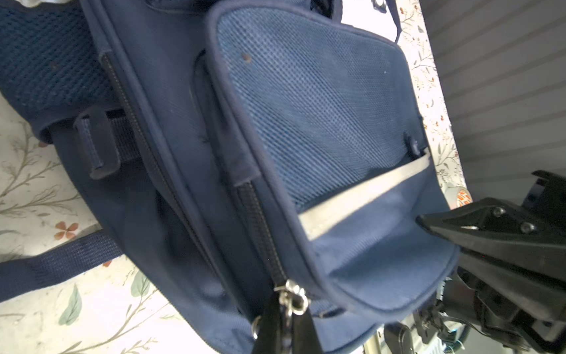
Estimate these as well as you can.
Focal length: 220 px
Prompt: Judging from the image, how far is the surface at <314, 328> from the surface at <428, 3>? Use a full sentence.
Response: distance from the surface at <314, 328> to the surface at <428, 3> is roughly 835 millimetres

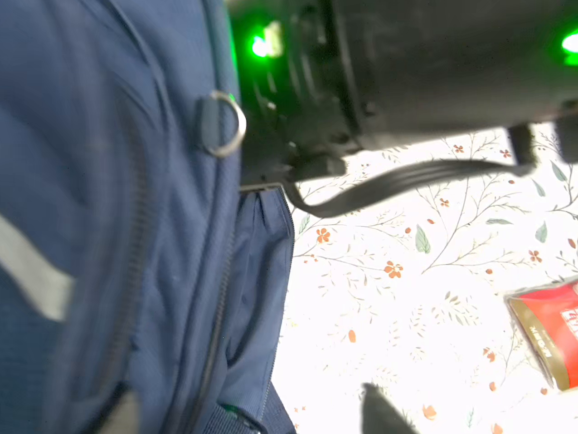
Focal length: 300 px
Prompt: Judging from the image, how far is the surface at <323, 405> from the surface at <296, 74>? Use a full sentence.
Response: distance from the surface at <323, 405> to the surface at <296, 74> is roughly 247 millimetres

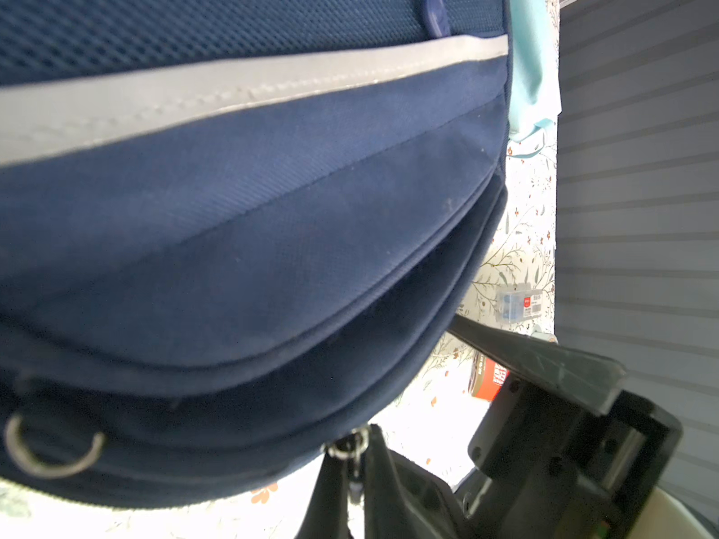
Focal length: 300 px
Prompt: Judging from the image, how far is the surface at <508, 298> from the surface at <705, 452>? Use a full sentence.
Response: distance from the surface at <508, 298> to the surface at <705, 452> is roughly 428 millimetres

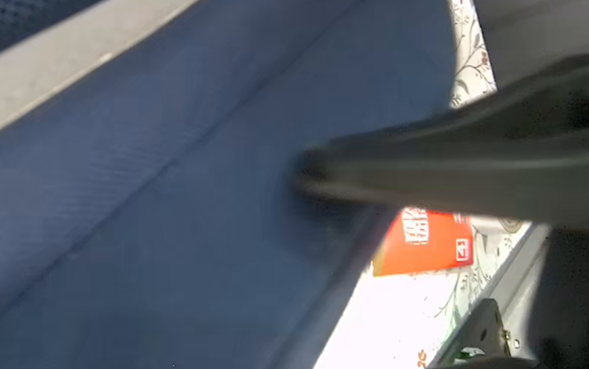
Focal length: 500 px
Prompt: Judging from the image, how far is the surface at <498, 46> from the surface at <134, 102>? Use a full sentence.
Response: distance from the surface at <498, 46> to the surface at <134, 102> is roughly 655 millimetres

